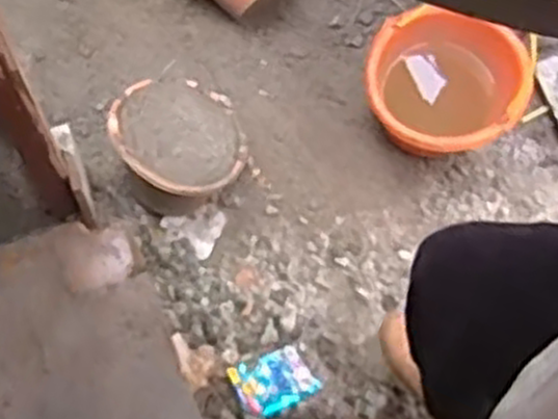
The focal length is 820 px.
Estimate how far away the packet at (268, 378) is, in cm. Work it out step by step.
Endpoints: (238, 400), (307, 365)
True size ≈ 14.0 cm
Size in pixels = √((307 - 238)² + (400 - 365)²) = 77 px
Distance = focal length × true size / size in pixels = 820 × 14.0 / 77 = 149.1 cm
